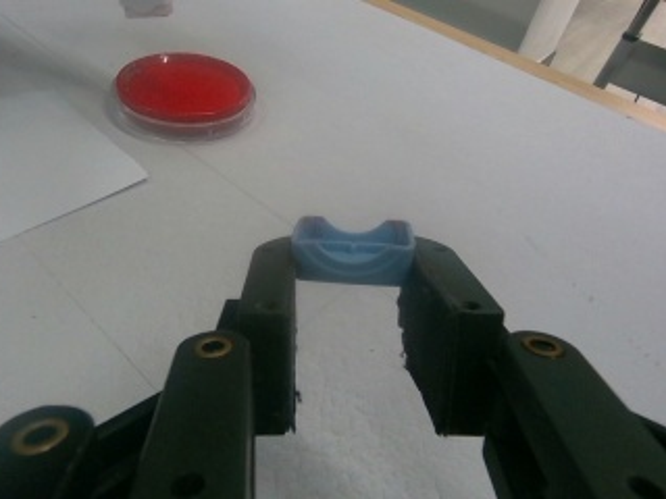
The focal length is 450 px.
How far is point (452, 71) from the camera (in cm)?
36.0
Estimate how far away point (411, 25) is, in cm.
41.9
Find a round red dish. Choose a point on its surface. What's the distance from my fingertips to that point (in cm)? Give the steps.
Where the fingertips would meet: at (345, 275), depth ≈ 11.2 cm
Round red dish: at (186, 92), depth ≈ 25.5 cm
Forward = object depth - fingertip depth = 25.5 - 11.2 = 14.3 cm
Right of the fingertips ≈ -7.8 cm
Down from the fingertips ≈ -9.5 cm
Distance = sqrt(forward^2 + right^2 + down^2) = sqrt(14.3^2 + (-7.8)^2 + (-9.5)^2) = 18.9 cm
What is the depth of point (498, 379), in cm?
7.0
